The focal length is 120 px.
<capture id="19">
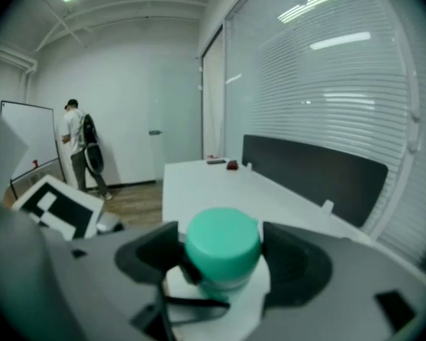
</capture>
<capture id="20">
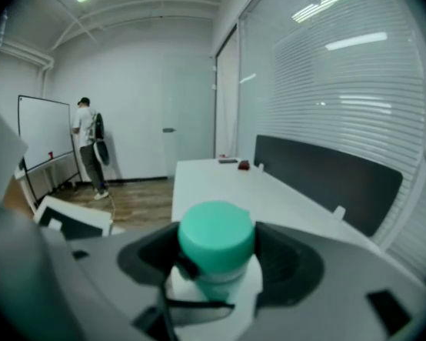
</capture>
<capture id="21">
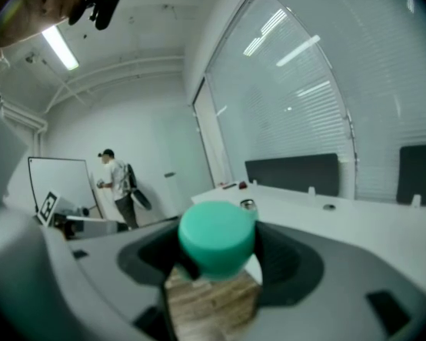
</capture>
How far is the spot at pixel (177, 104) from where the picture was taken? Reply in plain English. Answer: Maybe 245.0 cm.
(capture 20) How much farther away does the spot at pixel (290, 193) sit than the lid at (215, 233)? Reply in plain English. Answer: 44.0 cm, approximately.
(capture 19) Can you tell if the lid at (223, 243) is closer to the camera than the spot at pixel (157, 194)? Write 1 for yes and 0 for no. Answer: 1
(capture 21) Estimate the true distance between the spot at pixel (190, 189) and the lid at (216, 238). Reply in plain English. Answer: Looks like 234.8 cm.
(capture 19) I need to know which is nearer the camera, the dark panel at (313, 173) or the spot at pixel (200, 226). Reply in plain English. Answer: It's the spot at pixel (200, 226).
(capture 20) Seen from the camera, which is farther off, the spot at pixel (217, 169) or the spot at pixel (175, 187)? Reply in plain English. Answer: The spot at pixel (217, 169), it's more distant.
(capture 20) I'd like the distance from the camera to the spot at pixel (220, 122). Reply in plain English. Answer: Looks like 223.5 cm.
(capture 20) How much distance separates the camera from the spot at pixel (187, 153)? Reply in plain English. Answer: I'd estimate 207.5 cm.
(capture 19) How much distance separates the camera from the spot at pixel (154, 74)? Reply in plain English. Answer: It's 149.3 cm away.
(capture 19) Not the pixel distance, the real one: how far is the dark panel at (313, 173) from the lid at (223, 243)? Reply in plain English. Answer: It's about 53.9 cm.
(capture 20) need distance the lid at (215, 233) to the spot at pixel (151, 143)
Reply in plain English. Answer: Close to 235.8 cm.
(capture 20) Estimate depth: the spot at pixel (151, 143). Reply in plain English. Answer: That's 204.2 cm.
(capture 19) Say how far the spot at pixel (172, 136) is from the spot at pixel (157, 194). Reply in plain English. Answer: About 103.2 cm, straight-line.
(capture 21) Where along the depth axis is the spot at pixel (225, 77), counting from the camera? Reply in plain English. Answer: Roughly 105.4 cm from the viewpoint.
